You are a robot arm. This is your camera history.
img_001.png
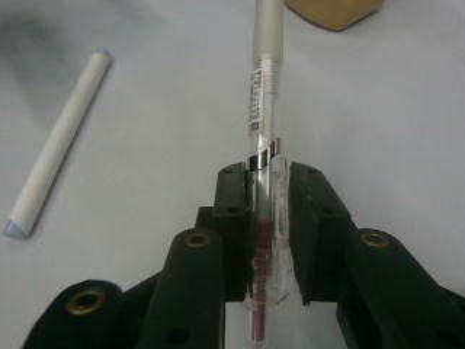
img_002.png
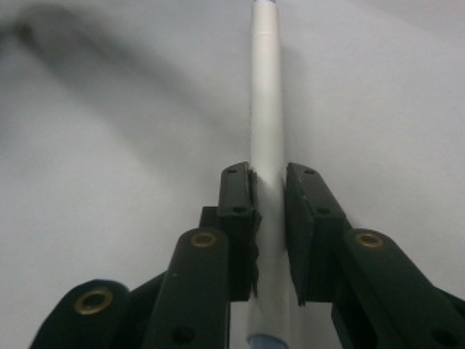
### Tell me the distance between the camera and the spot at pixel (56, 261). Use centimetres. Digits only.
13.5

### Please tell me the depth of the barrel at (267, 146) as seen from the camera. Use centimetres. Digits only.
9.3

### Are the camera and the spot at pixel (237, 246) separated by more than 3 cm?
Yes.

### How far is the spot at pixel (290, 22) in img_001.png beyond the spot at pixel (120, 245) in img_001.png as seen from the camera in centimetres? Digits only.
8.4

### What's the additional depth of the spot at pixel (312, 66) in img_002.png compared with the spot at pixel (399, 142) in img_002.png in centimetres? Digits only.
2.2

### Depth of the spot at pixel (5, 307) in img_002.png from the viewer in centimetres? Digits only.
12.8

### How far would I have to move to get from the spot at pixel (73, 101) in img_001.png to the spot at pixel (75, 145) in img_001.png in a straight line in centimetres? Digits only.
3.0

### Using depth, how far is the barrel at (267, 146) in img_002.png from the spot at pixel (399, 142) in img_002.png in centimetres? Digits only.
8.7

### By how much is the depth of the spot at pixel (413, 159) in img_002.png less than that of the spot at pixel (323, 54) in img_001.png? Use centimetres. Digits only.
8.6

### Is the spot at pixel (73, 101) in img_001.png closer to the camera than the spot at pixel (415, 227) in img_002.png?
No.

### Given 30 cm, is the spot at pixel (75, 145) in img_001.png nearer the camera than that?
Yes.

